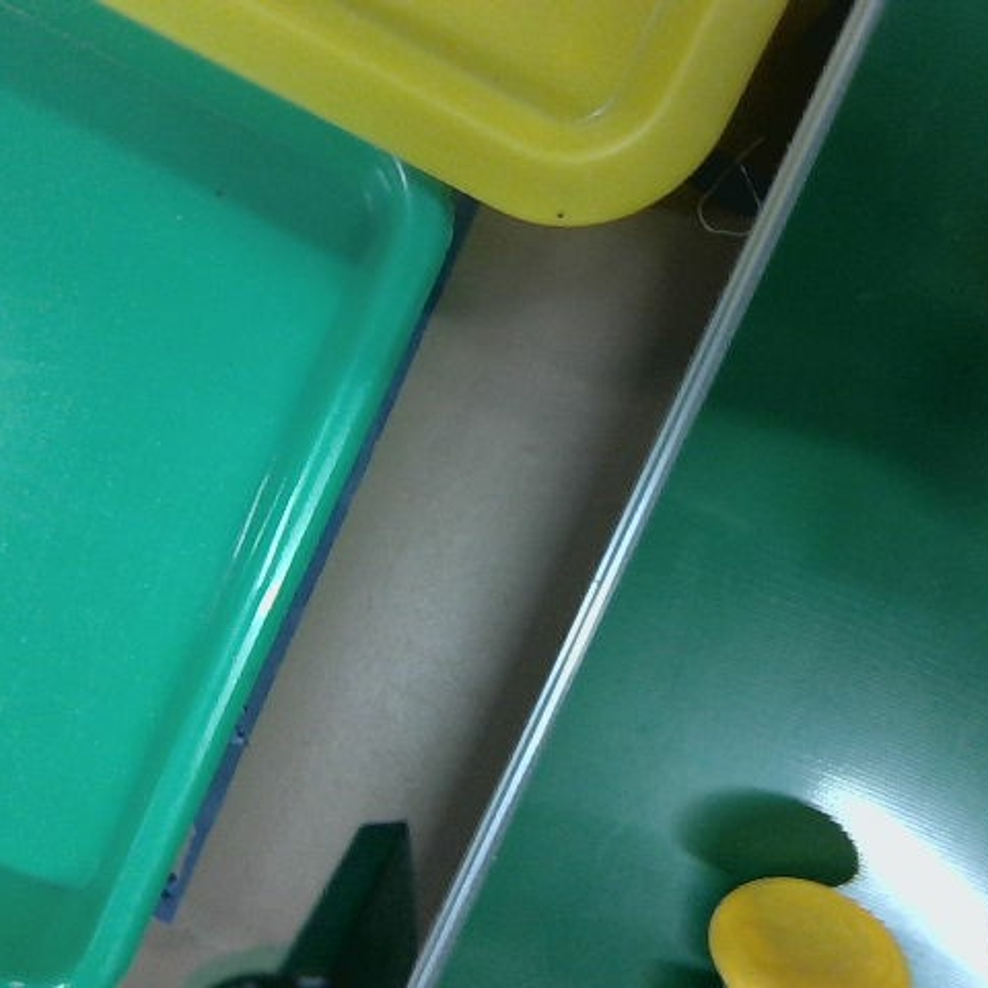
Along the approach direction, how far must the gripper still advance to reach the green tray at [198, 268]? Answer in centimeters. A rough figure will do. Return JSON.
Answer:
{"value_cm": 8}
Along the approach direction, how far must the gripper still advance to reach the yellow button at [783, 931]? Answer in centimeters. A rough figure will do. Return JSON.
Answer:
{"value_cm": 3}
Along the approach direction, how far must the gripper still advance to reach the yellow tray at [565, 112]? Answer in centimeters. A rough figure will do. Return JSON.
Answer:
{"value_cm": 8}
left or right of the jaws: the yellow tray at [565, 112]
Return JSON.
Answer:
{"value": "left"}
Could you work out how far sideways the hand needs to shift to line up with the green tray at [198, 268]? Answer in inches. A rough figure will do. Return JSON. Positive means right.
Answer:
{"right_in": -5}
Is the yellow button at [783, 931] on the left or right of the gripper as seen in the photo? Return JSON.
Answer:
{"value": "right"}
